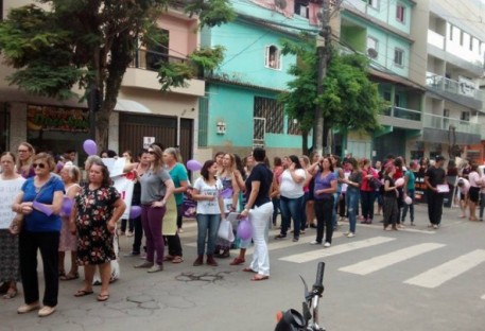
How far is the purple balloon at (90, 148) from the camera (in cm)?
849.2
